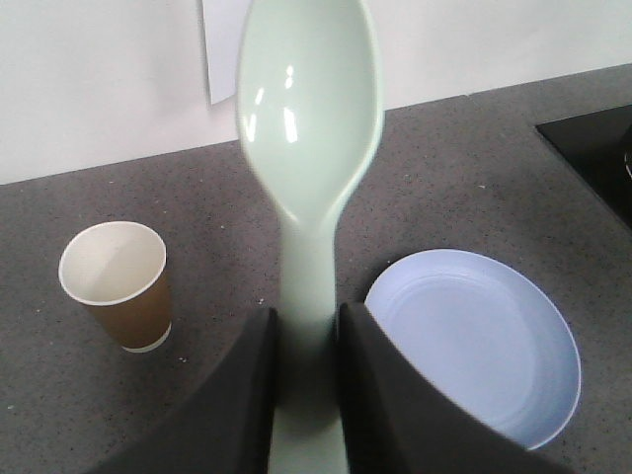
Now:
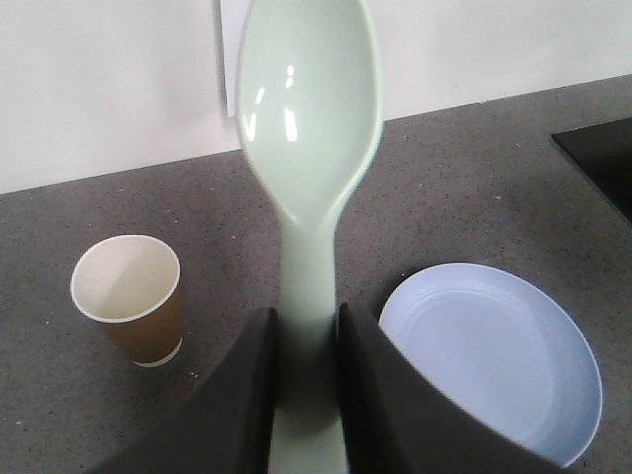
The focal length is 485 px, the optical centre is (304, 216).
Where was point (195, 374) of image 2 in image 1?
[183, 359]
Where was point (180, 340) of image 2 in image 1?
[169, 325]
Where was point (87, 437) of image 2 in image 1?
[77, 421]
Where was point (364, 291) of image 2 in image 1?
[350, 278]
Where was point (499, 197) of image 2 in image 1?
[483, 187]
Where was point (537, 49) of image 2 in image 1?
[521, 42]
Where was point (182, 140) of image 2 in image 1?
[171, 132]
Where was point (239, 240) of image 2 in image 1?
[227, 230]
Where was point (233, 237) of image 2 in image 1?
[222, 227]
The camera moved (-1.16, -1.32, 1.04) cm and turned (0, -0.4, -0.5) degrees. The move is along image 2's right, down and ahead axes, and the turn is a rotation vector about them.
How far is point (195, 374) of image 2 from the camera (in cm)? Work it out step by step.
In image 1: (183, 359)
Lens distortion: small
With the camera's turn undone = (183, 359) rotated by (0, 0.4, 0.5) degrees = (185, 358)
Disparity in y = 358 - 374 = -16 px
Pixels from centre = 358 - 216 = 142 px
Depth = (focal length · move down - pixels from centre · move ahead) / disparity = (485 · (-1.32) - 142 · 1.04) / (-16) = (-640.2 - 147.68) / (-16) = -787.88 / (-16) = 49.2 cm
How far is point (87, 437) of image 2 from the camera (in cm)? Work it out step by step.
In image 1: (77, 421)
Lens distortion: small
With the camera's turn undone = (77, 421) rotated by (0, 0.4, 0.5) degrees = (79, 418)
Disparity in y = 418 - 437 = -19 px
Pixels from centre = 418 - 216 = 202 px
Depth = (focal length · move down - pixels from centre · move ahead) / disparity = (485 · (-1.32) - 202 · 1.04) / (-19) = (-640.2 - 210.08) / (-19) = -850.28 / (-19) = 44.8 cm
